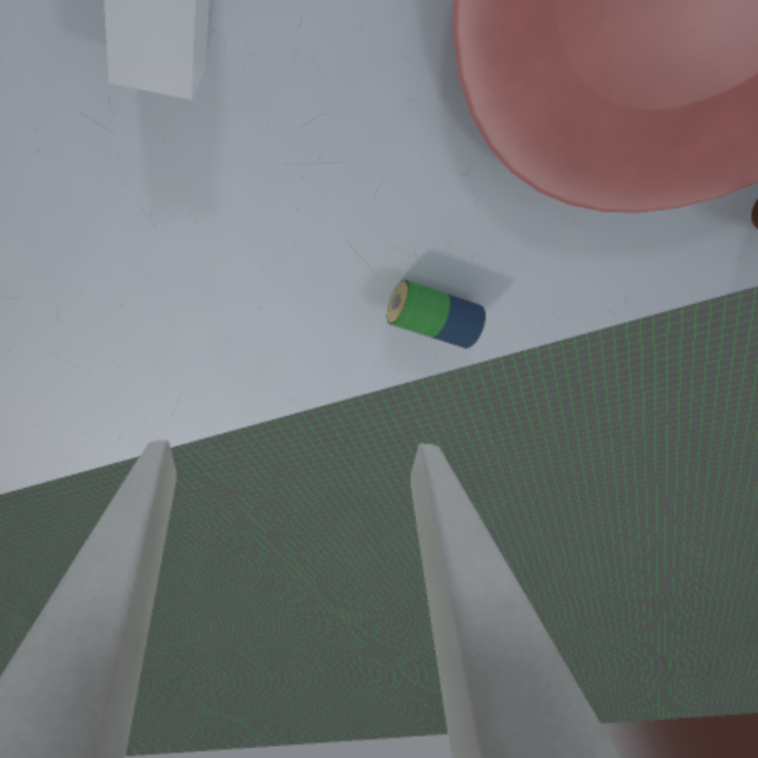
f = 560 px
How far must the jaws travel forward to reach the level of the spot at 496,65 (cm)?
Around 25.7 centimetres.
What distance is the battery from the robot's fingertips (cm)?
Around 31.0 centimetres.
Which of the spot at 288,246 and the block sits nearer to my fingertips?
The block.
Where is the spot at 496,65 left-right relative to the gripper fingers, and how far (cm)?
Right by 9.9 centimetres.
